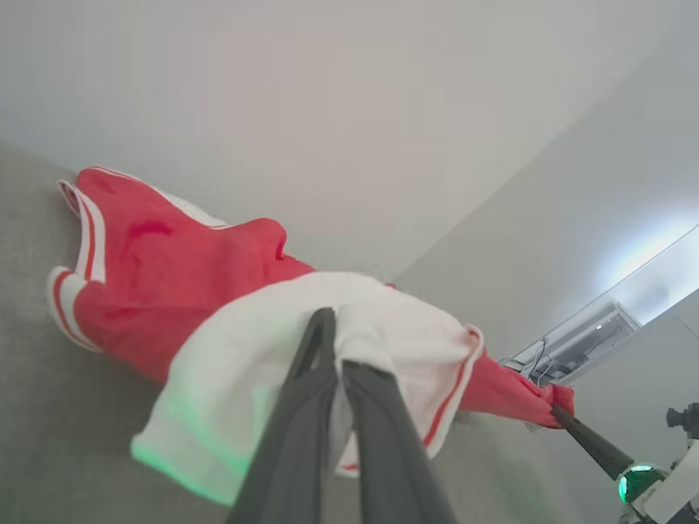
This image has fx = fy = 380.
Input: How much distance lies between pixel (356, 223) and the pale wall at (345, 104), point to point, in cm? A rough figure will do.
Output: Estimated: 21 cm.
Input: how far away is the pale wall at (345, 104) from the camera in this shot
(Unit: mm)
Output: The pale wall at (345, 104) sits about 488 mm away.
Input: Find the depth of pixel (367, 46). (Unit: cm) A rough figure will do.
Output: Depth: 44 cm.
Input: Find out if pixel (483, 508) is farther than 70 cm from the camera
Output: nope
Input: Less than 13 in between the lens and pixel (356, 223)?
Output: nope
